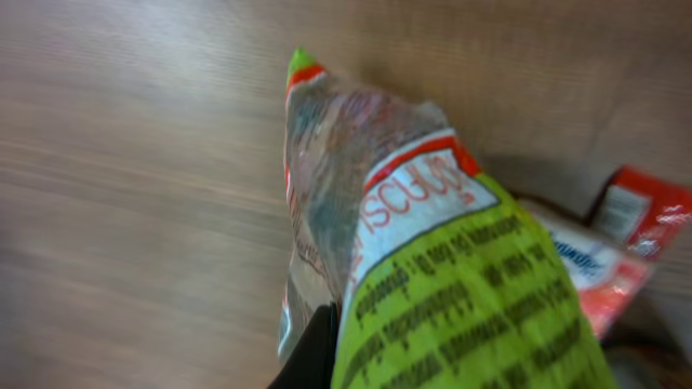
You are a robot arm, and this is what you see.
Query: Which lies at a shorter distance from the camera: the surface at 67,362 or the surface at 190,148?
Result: the surface at 190,148
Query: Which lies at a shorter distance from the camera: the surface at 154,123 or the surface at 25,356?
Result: the surface at 154,123
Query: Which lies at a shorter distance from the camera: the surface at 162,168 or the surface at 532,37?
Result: the surface at 532,37
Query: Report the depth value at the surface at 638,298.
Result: approx. 0.180m
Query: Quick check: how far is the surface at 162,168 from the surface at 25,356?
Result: approx. 0.229m
